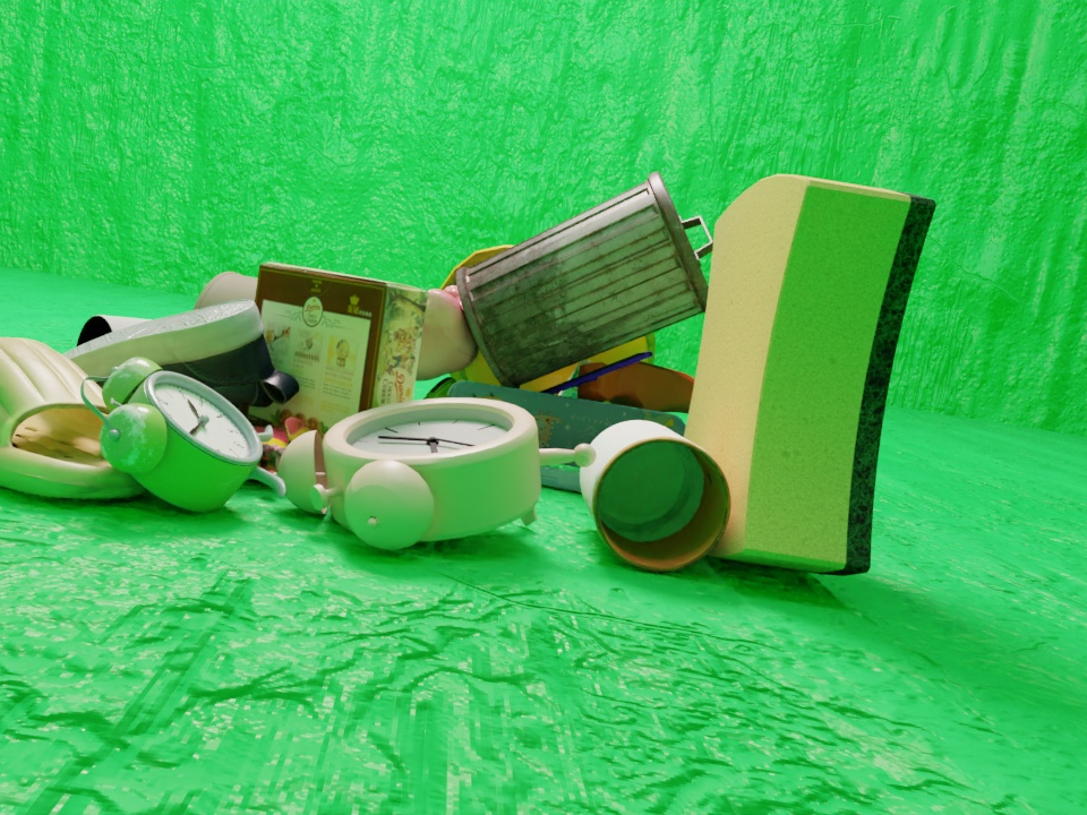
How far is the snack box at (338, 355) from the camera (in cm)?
75.1
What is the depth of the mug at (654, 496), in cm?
66.8
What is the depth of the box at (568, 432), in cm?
87.3
